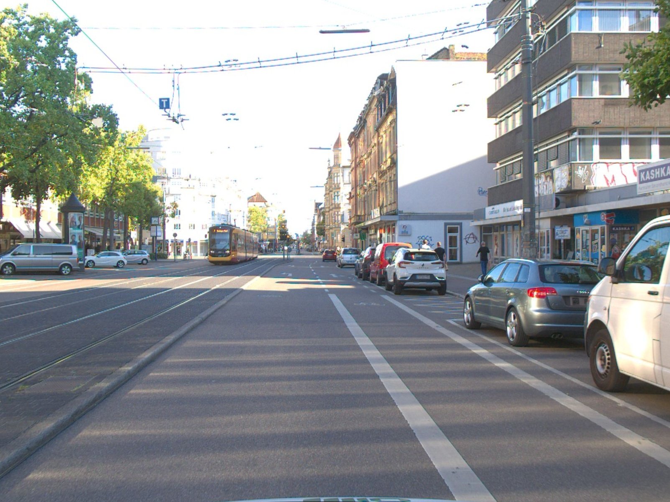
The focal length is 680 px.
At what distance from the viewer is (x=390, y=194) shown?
58742 mm

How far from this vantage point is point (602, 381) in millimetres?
7822

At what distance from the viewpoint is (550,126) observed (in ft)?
118

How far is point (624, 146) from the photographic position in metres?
33.7

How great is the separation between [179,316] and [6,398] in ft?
26.7

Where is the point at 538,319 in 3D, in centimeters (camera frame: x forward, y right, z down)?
(1066, 319, 103)

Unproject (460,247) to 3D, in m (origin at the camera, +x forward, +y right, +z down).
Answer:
(54.49, 10.07, -0.23)

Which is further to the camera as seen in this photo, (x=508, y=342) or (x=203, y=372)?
(x=508, y=342)

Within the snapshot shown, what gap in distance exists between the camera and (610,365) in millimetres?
7682

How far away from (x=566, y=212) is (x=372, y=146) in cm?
4354

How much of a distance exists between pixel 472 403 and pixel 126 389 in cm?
365

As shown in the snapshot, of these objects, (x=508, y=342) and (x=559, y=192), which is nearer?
(x=508, y=342)

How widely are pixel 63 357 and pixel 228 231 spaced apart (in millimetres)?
51902

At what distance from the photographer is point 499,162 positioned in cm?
4609

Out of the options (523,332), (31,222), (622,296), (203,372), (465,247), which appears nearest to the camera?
(622,296)

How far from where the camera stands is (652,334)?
264 inches

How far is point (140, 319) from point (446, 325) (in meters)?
6.40

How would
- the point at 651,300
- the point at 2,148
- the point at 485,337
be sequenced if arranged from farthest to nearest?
the point at 2,148 → the point at 485,337 → the point at 651,300

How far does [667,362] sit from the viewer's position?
644 centimetres

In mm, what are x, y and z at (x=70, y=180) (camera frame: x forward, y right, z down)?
(56155, -22134, -5634)

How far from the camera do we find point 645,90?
1288 centimetres

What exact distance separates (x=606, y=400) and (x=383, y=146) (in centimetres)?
5684
